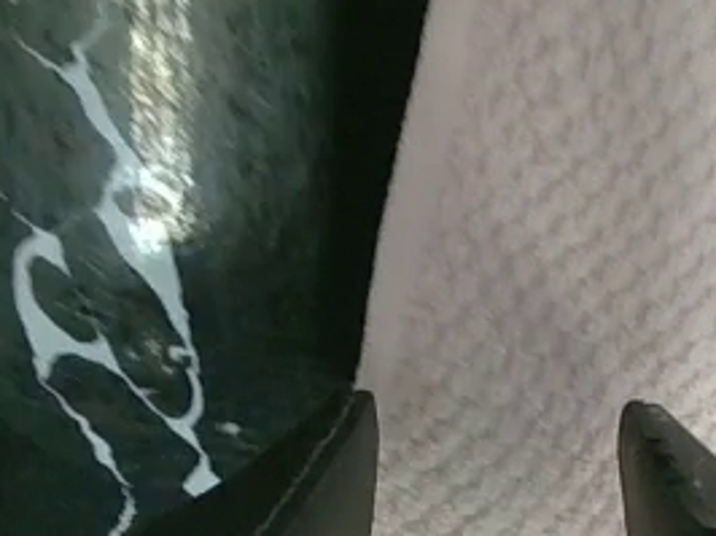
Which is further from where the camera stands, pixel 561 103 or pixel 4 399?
pixel 4 399

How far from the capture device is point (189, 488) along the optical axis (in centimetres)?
17.0

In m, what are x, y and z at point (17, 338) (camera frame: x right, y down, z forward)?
(-0.049, 0.010, 0.161)

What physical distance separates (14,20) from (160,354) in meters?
0.05

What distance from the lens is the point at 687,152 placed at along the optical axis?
0.469 feet

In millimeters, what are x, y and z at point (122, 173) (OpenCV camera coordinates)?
(-32, -13, 150)

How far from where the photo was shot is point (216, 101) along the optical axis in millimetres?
145

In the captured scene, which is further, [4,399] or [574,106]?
[4,399]

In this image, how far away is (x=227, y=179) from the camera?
0.15 m

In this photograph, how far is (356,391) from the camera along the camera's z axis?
0.15 meters

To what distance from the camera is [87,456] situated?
168mm

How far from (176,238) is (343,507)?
0.05m

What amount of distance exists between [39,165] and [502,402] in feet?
0.24

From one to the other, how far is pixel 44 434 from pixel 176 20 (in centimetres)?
6.7

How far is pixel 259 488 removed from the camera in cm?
10.7

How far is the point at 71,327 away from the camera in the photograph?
160 mm

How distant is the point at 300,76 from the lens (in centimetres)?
14.4

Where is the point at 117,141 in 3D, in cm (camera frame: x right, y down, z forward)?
(-3.2, -1.7, 14.8)

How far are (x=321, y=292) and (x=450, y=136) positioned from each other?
1.18 inches

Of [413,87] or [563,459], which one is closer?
[413,87]

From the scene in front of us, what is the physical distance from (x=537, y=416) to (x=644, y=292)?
2.6 centimetres
